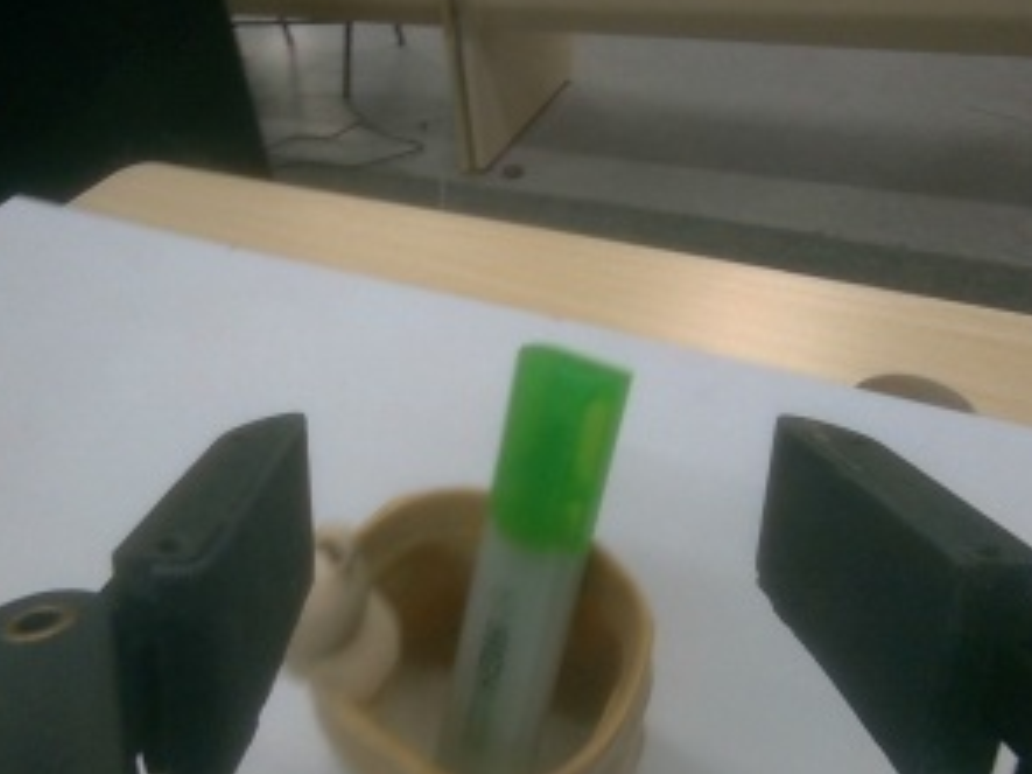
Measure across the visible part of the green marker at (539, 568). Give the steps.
Real span: about 2.2 cm
Edges: (480, 556), (580, 577)
Span in the image = sqrt((580 - 480)^2 + (577 - 556)^2) = 102 px
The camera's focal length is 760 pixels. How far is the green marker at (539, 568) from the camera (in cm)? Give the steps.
Distance from the camera = focal length * real span / span in the image = 760 * 2.2 / 102 = 16.4 cm
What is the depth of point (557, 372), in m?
0.152
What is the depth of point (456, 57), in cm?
159.1
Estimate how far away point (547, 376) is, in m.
0.153
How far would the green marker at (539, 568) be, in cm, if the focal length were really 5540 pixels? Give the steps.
Distance from the camera = focal length * real span / span in the image = 5540 * 2.2 / 102 = 119.5 cm
